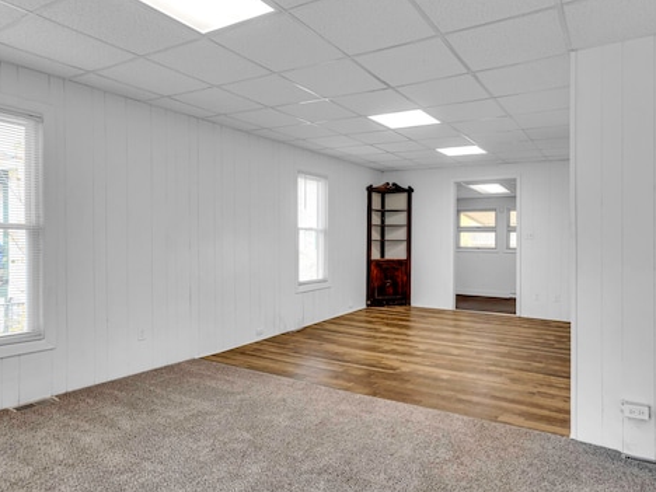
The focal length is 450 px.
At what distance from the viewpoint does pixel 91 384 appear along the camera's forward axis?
3.85 metres

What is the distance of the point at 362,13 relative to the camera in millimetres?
2379

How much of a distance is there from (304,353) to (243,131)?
261 cm

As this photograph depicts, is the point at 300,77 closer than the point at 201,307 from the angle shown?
Yes

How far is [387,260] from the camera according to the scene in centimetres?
779

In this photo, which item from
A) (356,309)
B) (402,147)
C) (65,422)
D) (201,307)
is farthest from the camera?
(356,309)

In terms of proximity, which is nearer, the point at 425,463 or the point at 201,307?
the point at 425,463

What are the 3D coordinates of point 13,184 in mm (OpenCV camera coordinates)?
(-2275, -449, 3446)

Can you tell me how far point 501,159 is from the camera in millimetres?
6556

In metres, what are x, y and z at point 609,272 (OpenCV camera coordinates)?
(1.68, 0.16, 2.55)

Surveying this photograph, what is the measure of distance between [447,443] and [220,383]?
2.03 m

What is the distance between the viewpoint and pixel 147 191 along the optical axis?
4289 millimetres

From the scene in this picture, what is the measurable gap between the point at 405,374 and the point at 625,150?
2528 mm

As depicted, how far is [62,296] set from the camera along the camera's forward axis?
367 cm

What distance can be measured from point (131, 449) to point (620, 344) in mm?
2919

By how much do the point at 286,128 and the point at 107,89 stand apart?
1.81 m

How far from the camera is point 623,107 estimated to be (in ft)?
8.20

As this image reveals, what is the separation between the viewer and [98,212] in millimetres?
3915

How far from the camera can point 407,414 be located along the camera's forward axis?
3.10 metres

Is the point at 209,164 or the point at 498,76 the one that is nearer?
the point at 498,76

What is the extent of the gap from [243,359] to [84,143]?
244cm

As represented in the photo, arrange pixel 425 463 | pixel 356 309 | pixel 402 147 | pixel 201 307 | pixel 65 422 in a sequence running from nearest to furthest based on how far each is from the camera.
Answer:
pixel 425 463, pixel 65 422, pixel 201 307, pixel 402 147, pixel 356 309

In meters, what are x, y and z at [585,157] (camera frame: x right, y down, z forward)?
(1.58, -0.54, 2.63)
